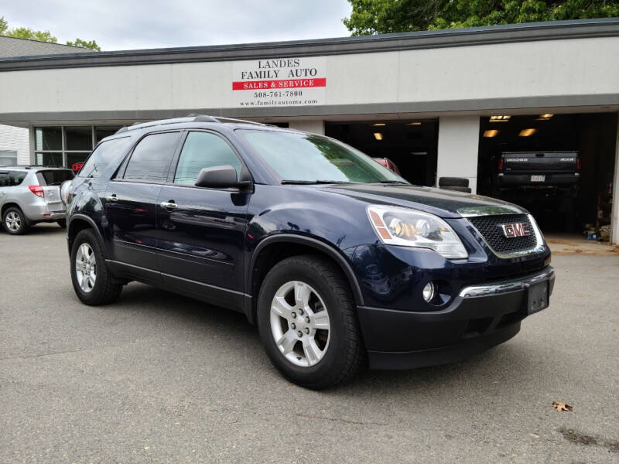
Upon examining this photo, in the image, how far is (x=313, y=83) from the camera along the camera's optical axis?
12.6 metres

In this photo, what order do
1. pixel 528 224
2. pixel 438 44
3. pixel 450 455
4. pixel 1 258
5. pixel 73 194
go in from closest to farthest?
1. pixel 450 455
2. pixel 528 224
3. pixel 73 194
4. pixel 1 258
5. pixel 438 44

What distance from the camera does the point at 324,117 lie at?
42.2ft

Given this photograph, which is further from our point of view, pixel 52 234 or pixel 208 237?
pixel 52 234

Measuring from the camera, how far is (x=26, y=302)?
514cm

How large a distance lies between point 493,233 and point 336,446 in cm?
152

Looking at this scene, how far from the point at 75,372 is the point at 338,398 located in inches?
70.8

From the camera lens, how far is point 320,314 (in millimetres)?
2904

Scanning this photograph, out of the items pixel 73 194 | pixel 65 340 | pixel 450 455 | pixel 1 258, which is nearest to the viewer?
pixel 450 455

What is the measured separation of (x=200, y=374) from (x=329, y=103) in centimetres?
1032

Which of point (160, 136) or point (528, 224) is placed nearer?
point (528, 224)

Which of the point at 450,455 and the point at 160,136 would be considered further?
the point at 160,136

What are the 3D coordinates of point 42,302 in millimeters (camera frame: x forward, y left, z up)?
(5141, 2839, -754)

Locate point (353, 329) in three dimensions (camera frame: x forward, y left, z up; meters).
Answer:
(2.75, -0.25, -0.55)

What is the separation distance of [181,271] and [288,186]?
1.23 meters

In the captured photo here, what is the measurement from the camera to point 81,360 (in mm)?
3486

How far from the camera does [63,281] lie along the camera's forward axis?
20.6 ft

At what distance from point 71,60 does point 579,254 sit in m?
14.5

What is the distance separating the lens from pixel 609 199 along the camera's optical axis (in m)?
12.1

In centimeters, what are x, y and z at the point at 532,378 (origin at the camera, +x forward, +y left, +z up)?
(327, -151, -99)

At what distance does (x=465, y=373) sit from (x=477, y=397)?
0.37m

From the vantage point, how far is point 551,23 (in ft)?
35.4

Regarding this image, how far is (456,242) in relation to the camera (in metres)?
2.69
